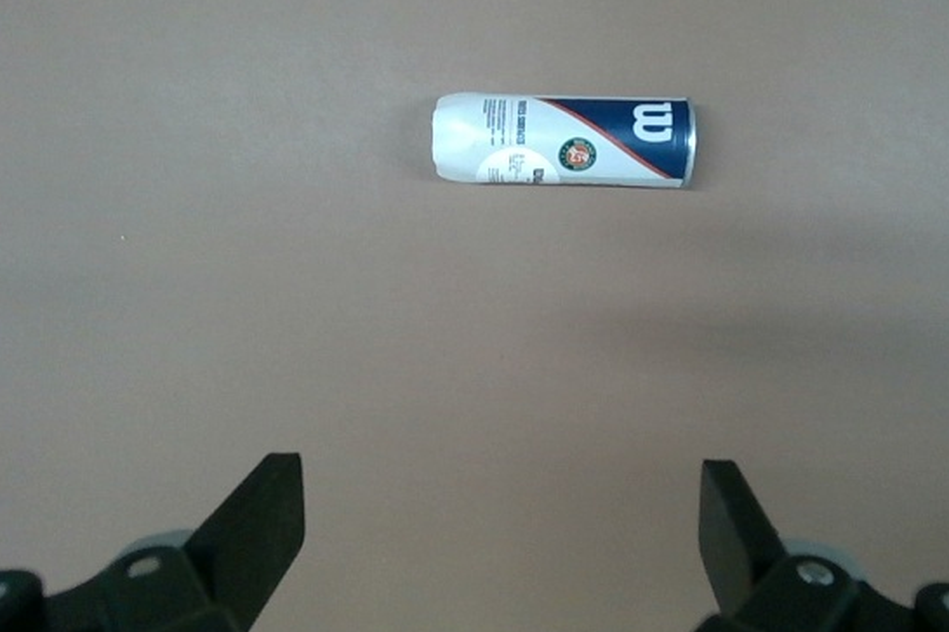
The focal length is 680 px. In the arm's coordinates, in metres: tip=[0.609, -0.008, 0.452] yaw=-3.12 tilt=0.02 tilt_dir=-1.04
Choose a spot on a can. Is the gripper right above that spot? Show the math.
Can: at (492, 139)
Spot straight below the gripper: (539, 273)
Error right in the picture ≈ -0.033 m
Error up in the picture ≈ 0.118 m
Picture right, in the arm's axes = (cos(yaw), sin(yaw)) = (cos(-3.12), sin(-3.12)) = (-1.000, -0.022)
Picture up, in the arm's axes = (-sin(yaw), cos(yaw)) = (0.022, -1.000)
Move = error right * picture right + error up * picture up = -0.033 * (-1.000, -0.022) + 0.118 * (0.022, -1.000) = (0.036, -0.117) m
Target = tip + move = (0.609, -0.008) + (0.036, -0.117) = (0.645, -0.125) m
Distance to move = sqrt(0.036^2 + (-0.117)^2) = 0.122 m
Lined up (within 0.02 m)? 0.122 >= 0.02, so no
